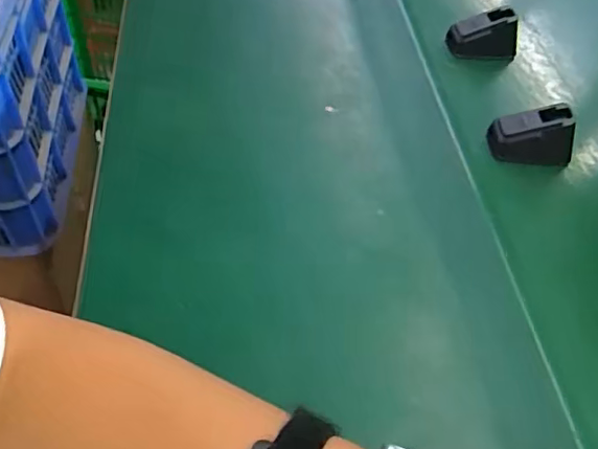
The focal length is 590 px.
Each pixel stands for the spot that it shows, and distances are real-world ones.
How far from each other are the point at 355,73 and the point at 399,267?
0.215 meters

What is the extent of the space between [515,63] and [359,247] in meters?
0.299

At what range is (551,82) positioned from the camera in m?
0.582

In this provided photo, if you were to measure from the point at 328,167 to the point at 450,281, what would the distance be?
0.135 metres

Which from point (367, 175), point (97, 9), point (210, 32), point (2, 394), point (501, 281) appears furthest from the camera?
point (97, 9)

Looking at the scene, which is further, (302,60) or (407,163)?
(302,60)

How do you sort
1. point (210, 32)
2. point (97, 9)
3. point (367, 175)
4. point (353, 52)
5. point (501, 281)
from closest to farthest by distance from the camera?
1. point (501, 281)
2. point (367, 175)
3. point (353, 52)
4. point (210, 32)
5. point (97, 9)

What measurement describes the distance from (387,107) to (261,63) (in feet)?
0.482

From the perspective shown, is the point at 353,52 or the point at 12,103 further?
the point at 12,103

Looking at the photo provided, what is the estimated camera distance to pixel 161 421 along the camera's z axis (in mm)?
259

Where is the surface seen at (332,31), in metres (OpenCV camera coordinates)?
(0.035, -0.196, 0.601)

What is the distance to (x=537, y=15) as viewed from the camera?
1.332 m

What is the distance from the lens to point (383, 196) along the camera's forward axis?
1.487 ft

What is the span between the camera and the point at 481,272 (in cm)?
40.4

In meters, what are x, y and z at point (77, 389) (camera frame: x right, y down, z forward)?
(-0.098, 0.073, 0.260)

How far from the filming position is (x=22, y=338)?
277 mm

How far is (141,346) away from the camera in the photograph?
0.967 ft

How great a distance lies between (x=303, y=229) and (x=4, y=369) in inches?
9.09

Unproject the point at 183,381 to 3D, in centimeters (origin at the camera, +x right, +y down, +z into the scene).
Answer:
(-5.5, 7.5, 28.0)

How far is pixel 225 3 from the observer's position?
668 millimetres

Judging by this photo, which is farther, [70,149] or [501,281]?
[70,149]

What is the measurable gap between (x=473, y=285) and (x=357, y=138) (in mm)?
162

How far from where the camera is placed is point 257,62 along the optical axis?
58.8 centimetres
